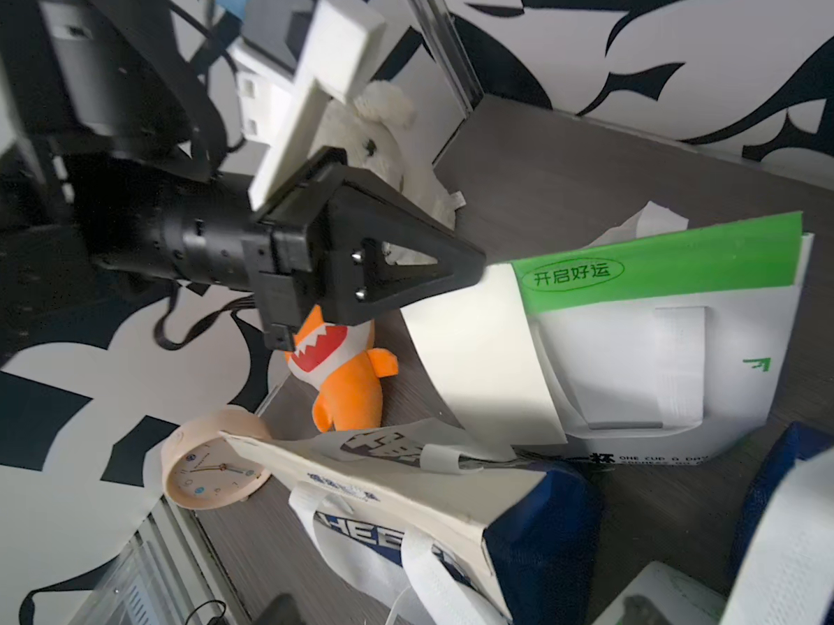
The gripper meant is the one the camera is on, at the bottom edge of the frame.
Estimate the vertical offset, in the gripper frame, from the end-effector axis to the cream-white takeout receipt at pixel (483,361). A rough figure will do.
down by 0.05 meters
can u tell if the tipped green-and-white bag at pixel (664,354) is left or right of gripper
right
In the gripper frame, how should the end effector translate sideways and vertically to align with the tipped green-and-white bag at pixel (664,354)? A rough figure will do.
right by 0.11 meters and down by 0.03 meters
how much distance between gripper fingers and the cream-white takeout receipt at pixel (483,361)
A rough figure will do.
0.20 meters
